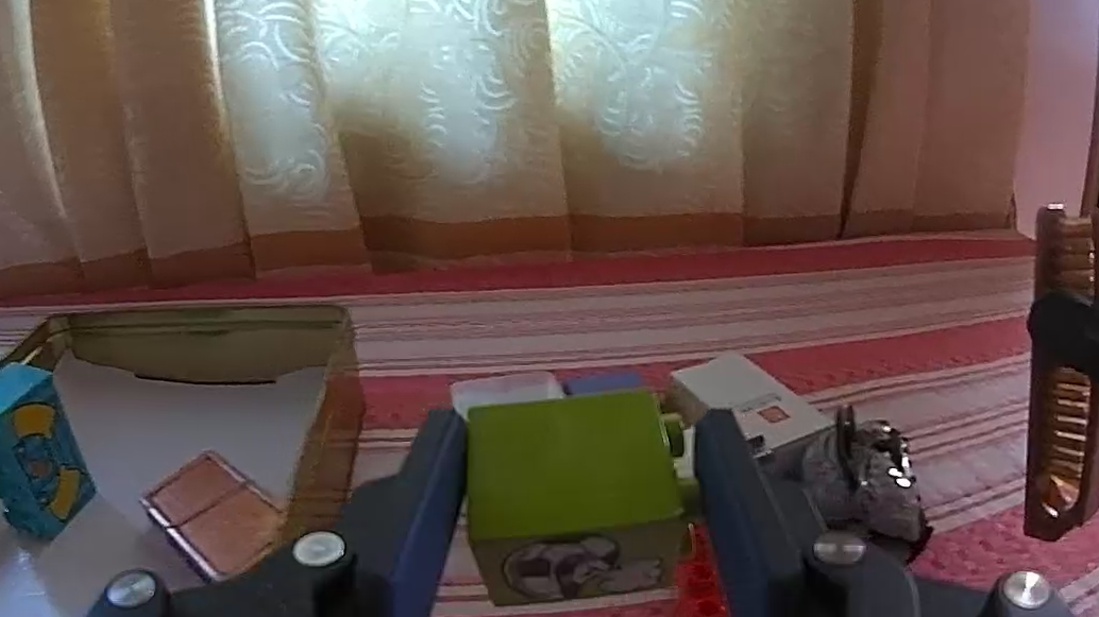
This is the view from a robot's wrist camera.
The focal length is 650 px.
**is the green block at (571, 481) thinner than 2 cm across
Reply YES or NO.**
NO

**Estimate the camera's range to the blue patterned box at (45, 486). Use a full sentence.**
The camera is separated from the blue patterned box at (45, 486) by 18.5 cm.

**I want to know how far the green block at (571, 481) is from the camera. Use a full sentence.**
In this image, the depth of the green block at (571, 481) is roughly 10.6 cm.

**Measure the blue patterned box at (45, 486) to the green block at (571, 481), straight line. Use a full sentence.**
Going straight from the blue patterned box at (45, 486) to the green block at (571, 481) covers 23.5 cm.

